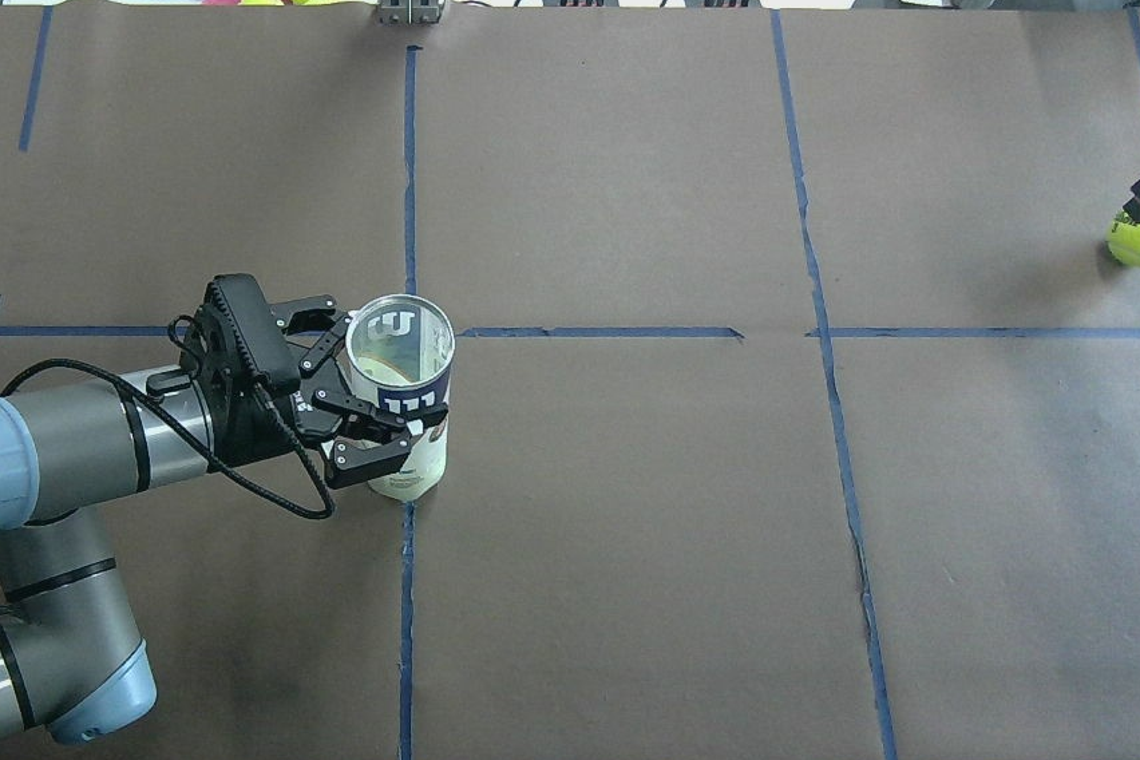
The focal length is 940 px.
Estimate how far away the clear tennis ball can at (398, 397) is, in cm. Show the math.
Physical size ≈ 6.9 cm
Endpoints: (349, 397), (446, 397)
Apparent size = 446 − 349 = 97 px
Depth = focal length × physical size ÷ apparent size = 940 × 6.9 ÷ 97 = 66.9 cm
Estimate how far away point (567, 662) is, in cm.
79.0
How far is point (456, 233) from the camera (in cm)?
93.6
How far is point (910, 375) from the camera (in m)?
0.886
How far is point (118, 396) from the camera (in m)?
0.563
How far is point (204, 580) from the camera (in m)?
0.813
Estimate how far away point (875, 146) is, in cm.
97.9
